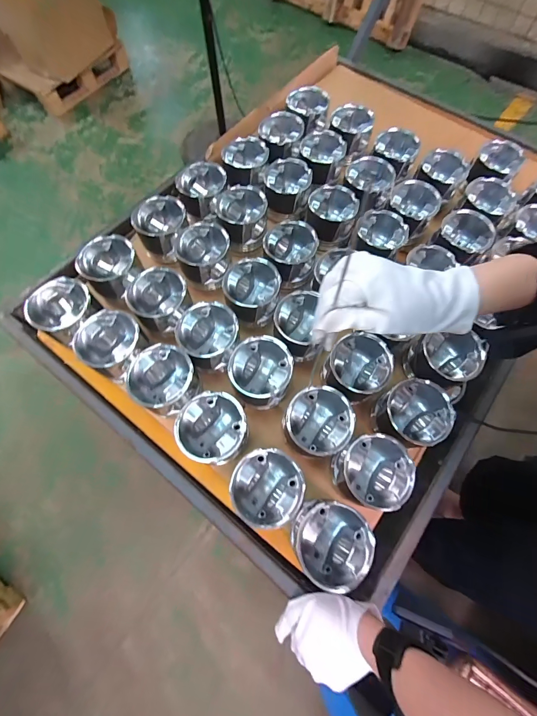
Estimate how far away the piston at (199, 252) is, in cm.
56.6
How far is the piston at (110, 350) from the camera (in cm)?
49.4
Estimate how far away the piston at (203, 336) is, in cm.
49.6
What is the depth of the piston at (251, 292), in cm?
54.3
